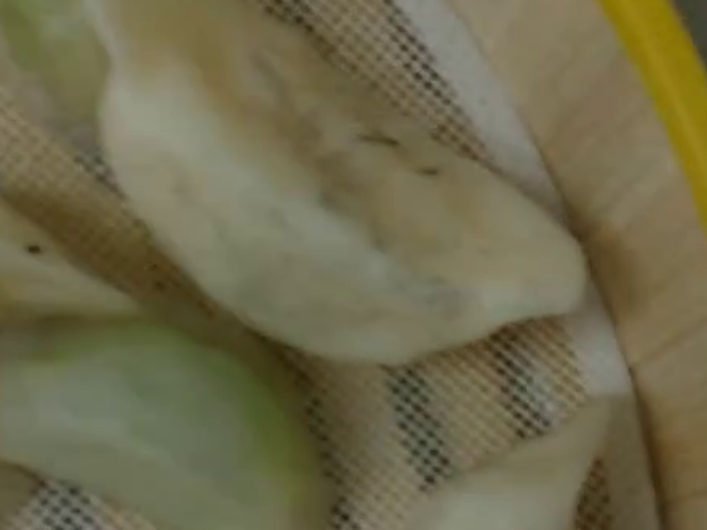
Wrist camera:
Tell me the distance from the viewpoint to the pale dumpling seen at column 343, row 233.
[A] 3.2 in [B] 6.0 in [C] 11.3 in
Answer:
B
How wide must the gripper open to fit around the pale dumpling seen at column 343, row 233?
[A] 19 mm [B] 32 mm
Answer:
B
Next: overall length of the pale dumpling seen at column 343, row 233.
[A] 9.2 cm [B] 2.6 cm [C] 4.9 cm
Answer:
C
